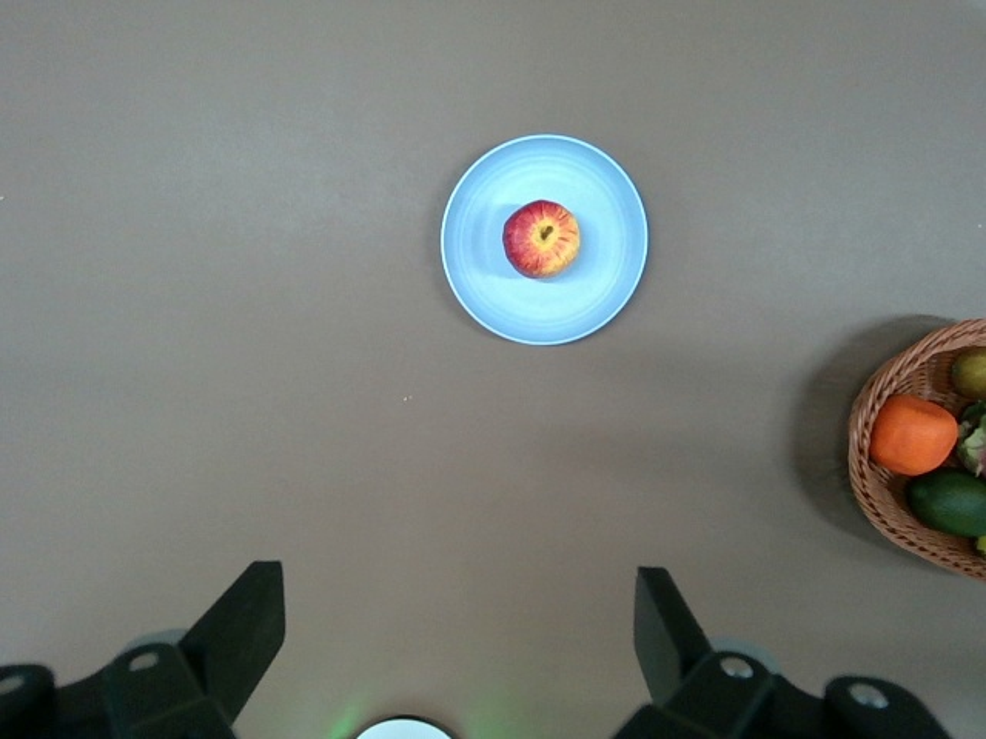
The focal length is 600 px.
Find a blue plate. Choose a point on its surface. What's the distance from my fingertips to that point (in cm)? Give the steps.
Where the fingertips would meet: pixel (460, 601), depth ≈ 16.4 cm
Blue plate: pixel (609, 294), depth ≈ 59.3 cm
Ahead = object depth - fingertip depth = 59.3 - 16.4 = 42.9 cm
Right of the fingertips ≈ 12.1 cm
Down from the fingertips ≈ -14.3 cm
Straight-line distance = √(ahead² + right² + down²) = √(42.9² + 12.1² + (-14.3)²) = 46.8 cm
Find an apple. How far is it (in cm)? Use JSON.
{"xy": [539, 237], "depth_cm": 52.7}
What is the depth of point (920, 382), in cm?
59.9
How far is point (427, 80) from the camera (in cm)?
57.3
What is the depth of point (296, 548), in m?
0.668
